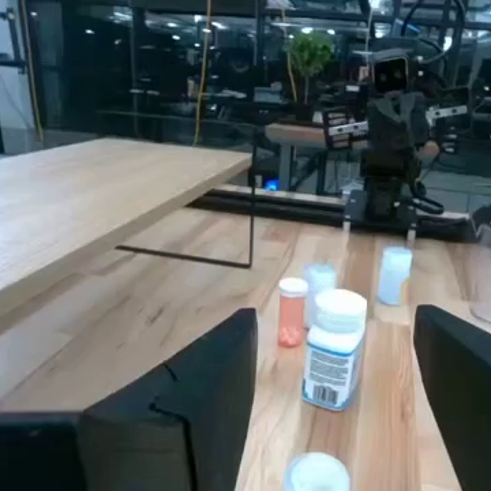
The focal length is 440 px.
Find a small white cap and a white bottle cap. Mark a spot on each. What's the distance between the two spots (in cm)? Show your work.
Small white cap: pixel (292, 285), depth ~ 39.7 cm
White bottle cap: pixel (315, 472), depth ~ 21.2 cm
Offset across the image ~ 7.6 cm
Depth offset = 39.7 - 21.2 = 18.5 cm
Total distance = sqrt(offset across the image**2 + depth offset**2) = sqrt(7.6**2 + 18.5**2) = 20.0 cm
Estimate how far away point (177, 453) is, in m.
0.056
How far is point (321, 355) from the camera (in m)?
0.323
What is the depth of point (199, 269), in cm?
56.3
